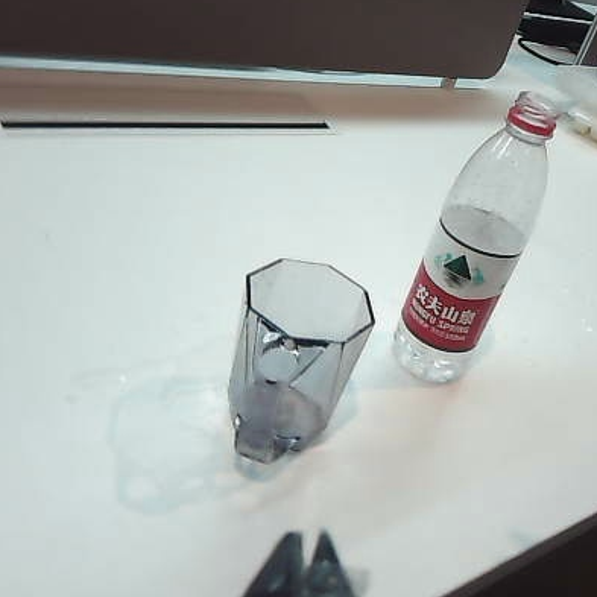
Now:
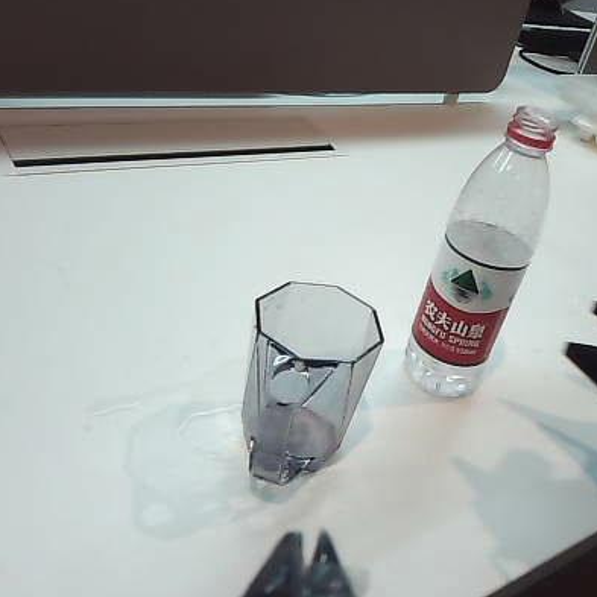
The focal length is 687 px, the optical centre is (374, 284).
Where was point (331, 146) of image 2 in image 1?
[327, 124]
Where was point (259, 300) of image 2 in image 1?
[249, 275]
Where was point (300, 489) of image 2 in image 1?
[285, 469]
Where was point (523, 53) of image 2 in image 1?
[522, 42]
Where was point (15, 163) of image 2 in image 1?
[4, 124]
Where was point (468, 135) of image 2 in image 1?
[465, 121]
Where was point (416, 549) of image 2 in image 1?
[399, 532]
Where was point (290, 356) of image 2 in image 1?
[280, 334]
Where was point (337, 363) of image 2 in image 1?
[328, 343]
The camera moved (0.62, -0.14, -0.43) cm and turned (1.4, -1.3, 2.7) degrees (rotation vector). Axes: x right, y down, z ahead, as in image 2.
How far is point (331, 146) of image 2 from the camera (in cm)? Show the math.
Match in image 1: (327, 124)
Lens distortion: small
With the camera's turn undone = (327, 124) rotated by (-1.4, 1.3, -2.7) degrees = (336, 144)
Shift in x = 336 - 331 = 5 px, too small to triangulate
Depth by eye ~ 89.7 cm
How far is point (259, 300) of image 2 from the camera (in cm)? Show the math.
Match in image 1: (249, 275)
Lens distortion: small
With the camera's turn undone = (249, 275) rotated by (-1.4, 1.3, -2.7) degrees = (265, 297)
Shift in x = 265 - 259 = 6 px, too small to triangulate
Depth by eye ~ 41.3 cm
